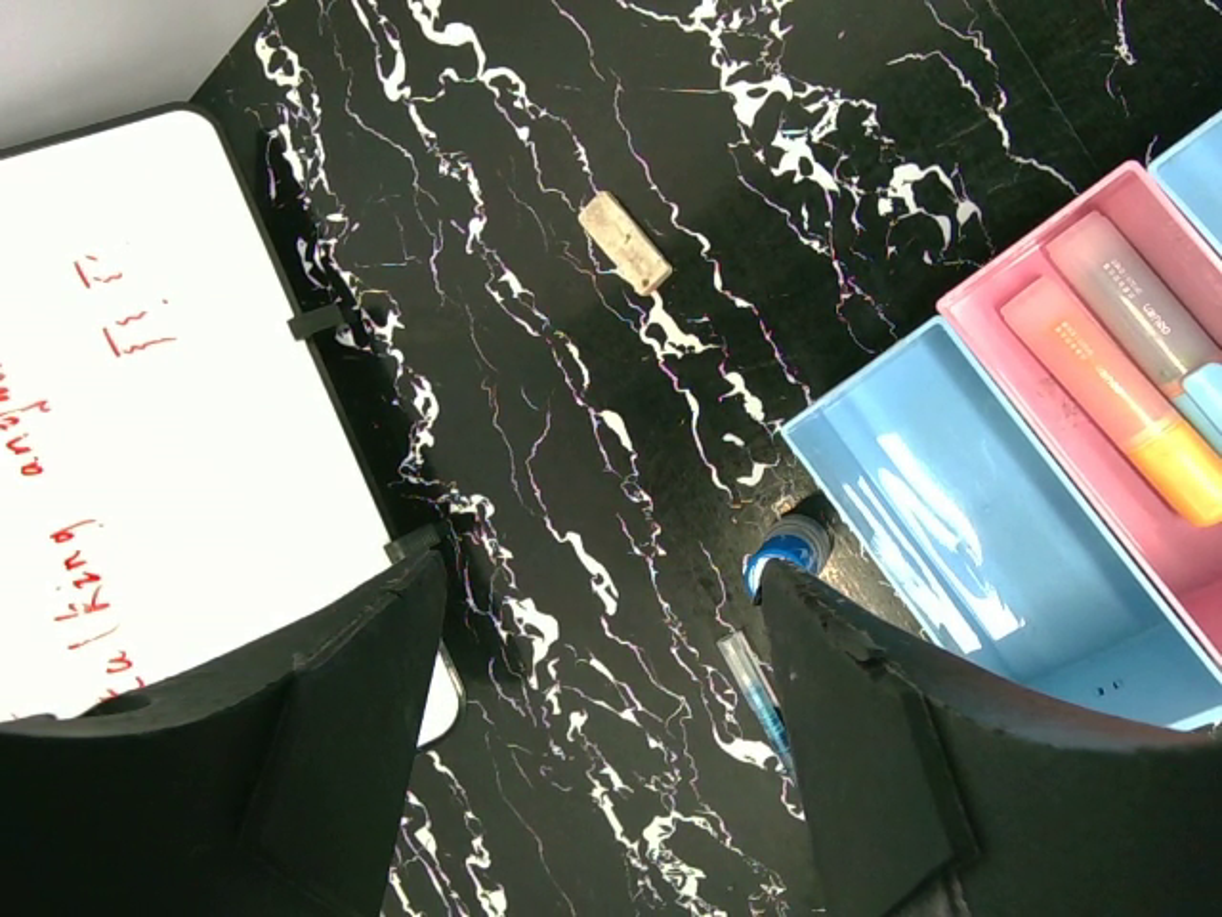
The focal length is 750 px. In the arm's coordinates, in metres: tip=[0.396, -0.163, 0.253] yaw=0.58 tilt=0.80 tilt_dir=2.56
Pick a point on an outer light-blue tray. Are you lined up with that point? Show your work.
Outer light-blue tray: pixel (1016, 577)
Spot straight below the gripper: (792, 441)
Gap right in the picture ≈ 0.105 m
Gap up in the picture ≈ -0.055 m
Picture right, in the arm's axes = (cos(yaw), sin(yaw)) = (cos(0.58), sin(0.58)) = (0.836, 0.548)
Picture up, in the arm's axes = (-sin(yaw), cos(yaw)) = (-0.548, 0.836)
Move = gap right × picture right + gap up × picture up = 0.105 × (0.836, 0.548) + (-0.055) × (-0.548, 0.836) = (0.118, 0.012) m
Goal = tip + move = (0.396, -0.163) + (0.118, 0.012) = (0.514, -0.151) m
Distance to move = √(0.118² + 0.012²) = 0.119 m
Lined up (within 0.02 m)? 0.119 ≥ 0.02, so no
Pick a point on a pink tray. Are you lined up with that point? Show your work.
Pink tray: pixel (1177, 553)
Spot straight below the gripper: (792, 441)
Gap right in the picture ≈ 0.164 m
Gap up in the picture ≈ -0.037 m
Picture right, in the arm's axes = (cos(yaw), sin(yaw)) = (cos(0.58), sin(0.58)) = (0.836, 0.548)
Picture up, in the arm's axes = (-sin(yaw), cos(yaw)) = (-0.548, 0.836)
Move = gap right × picture right + gap up × picture up = 0.164 × (0.836, 0.548) + (-0.037) × (-0.548, 0.836) = (0.157, 0.059) m
Goal = tip + move = (0.396, -0.163) + (0.157, 0.059) = (0.553, -0.104) m
Distance to move = √(0.157² + 0.059²) = 0.168 m
Lined up (within 0.02 m)? 0.168 ≥ 0.02, so no
